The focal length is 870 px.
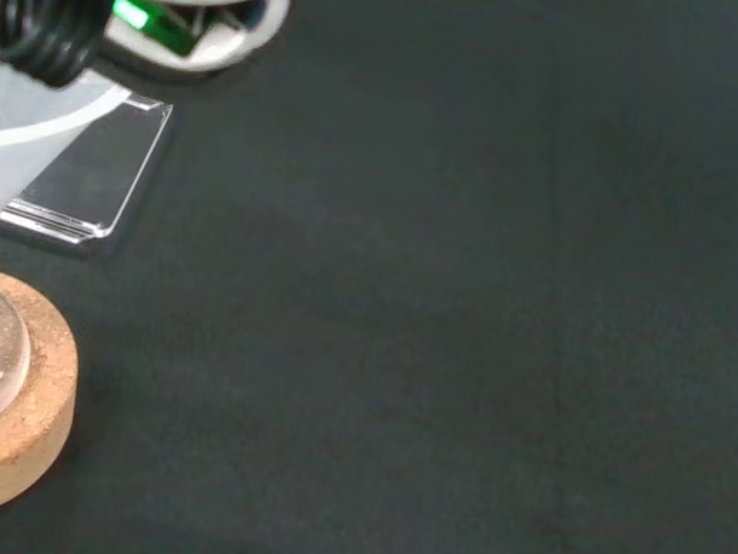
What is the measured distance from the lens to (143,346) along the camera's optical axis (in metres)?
0.330

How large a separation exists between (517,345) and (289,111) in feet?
0.543

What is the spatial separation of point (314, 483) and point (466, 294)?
4.97 inches

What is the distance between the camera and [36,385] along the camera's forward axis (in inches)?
10.77

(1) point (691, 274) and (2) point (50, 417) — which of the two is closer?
(2) point (50, 417)

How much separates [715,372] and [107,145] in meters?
0.301

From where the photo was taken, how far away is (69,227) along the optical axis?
1.156 feet

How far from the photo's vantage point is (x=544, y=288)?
16.55 inches

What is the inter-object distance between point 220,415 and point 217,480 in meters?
0.026

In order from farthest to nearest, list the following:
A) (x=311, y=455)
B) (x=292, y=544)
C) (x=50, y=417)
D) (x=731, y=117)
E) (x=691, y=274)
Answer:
1. (x=731, y=117)
2. (x=691, y=274)
3. (x=311, y=455)
4. (x=292, y=544)
5. (x=50, y=417)

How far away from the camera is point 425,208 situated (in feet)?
1.409

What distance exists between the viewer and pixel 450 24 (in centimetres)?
54.4

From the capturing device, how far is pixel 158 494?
0.296 m

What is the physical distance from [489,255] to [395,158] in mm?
71

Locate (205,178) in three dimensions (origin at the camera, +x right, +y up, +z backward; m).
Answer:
(-0.074, 0.045, -0.395)

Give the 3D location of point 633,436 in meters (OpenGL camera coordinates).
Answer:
(0.113, -0.069, -0.379)

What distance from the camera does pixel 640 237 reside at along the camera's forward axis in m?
0.468

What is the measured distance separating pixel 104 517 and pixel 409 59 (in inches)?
12.66

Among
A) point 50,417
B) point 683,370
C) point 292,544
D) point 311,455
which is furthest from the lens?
point 683,370

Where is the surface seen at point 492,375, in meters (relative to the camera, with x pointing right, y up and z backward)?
(0.053, -0.042, -0.376)

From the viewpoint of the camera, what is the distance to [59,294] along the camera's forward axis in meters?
0.332

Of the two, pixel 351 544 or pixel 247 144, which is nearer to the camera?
pixel 351 544

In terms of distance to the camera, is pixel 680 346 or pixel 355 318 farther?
pixel 680 346
